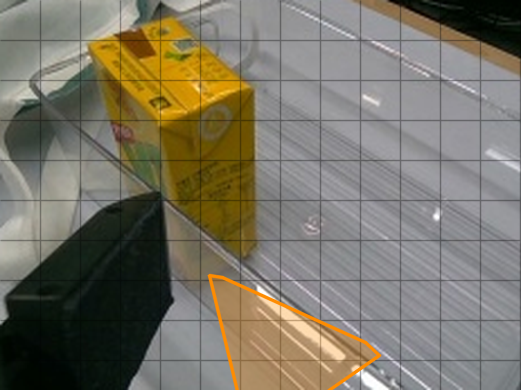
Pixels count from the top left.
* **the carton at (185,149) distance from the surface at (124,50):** 5.1 cm
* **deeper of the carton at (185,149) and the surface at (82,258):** The carton at (185,149)
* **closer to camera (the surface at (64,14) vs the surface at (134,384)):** The surface at (134,384)
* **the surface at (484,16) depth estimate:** 174.9 cm
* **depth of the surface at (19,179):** 25.2 cm
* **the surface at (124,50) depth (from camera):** 20.2 cm
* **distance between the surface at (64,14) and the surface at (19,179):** 14.9 cm
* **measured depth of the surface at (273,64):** 39.9 cm
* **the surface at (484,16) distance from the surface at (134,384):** 192.1 cm
